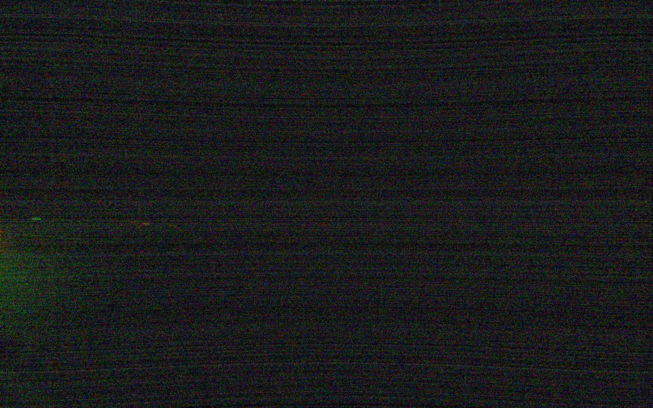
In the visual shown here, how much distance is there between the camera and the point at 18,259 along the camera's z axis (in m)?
10.5

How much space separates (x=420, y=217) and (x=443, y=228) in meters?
1.20

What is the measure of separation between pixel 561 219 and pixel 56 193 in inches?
1808

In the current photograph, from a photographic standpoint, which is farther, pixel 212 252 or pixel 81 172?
pixel 81 172

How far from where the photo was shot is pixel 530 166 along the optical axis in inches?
558

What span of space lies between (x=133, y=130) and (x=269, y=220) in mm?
24797

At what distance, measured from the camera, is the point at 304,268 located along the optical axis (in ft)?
28.8

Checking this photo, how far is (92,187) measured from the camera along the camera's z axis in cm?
3061

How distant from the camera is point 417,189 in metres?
15.1

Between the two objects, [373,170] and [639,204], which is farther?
[373,170]

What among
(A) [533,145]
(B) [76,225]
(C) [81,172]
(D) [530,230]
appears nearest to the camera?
(D) [530,230]

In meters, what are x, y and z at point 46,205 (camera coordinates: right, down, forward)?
(-31.17, -0.47, 37.15)

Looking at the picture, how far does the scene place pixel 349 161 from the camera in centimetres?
1940

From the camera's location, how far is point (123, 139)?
39364mm

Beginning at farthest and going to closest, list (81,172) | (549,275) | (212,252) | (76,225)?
(81,172)
(76,225)
(212,252)
(549,275)

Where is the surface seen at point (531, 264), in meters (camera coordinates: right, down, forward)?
(5.72, 1.46, 9.36)

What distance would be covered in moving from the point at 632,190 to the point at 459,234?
6130 millimetres

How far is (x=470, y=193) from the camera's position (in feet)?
47.0

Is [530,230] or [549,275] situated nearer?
[549,275]

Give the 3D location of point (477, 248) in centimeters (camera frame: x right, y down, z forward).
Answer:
(576, 142, 1280)

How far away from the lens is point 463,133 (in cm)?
1717

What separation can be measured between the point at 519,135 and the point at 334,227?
9423 millimetres

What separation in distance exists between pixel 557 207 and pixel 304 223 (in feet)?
39.4
